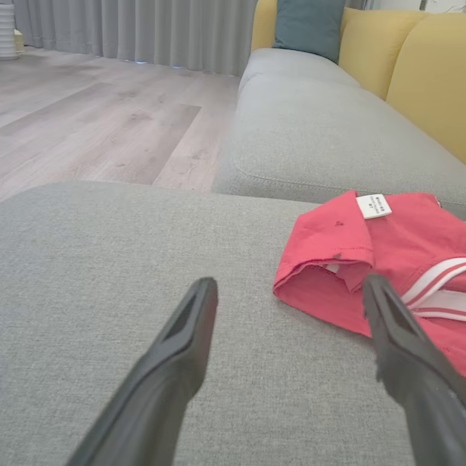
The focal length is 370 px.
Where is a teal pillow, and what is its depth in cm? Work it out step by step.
Location: (309, 7)
Opposite edges: (277, 15), (339, 28)
Span in the image = √((339 − 277)² + (28 − 15)²) = 63 px
Physical span ≈ 43.1 cm
Distance from the camera = focal length × physical span ÷ span in the image = 370 × 43.1 ÷ 63 = 253.1 cm
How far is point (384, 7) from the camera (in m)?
2.67
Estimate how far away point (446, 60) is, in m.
1.10
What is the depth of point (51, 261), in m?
0.31
